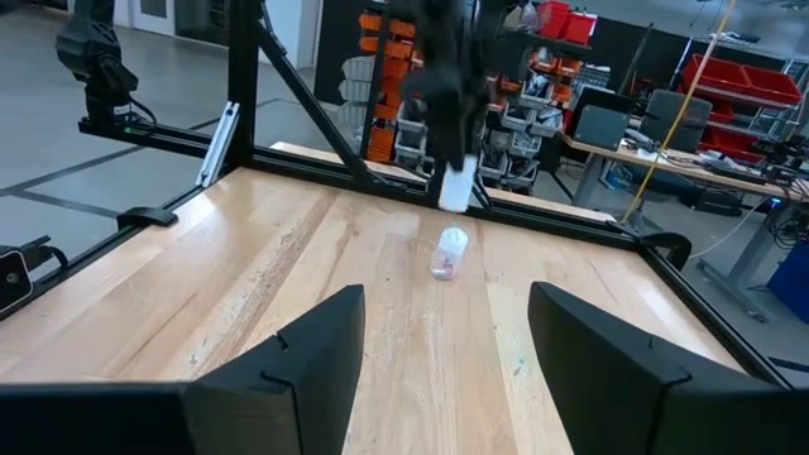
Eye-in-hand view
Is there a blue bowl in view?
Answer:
Nope
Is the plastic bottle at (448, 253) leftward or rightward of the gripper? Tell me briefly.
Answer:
right
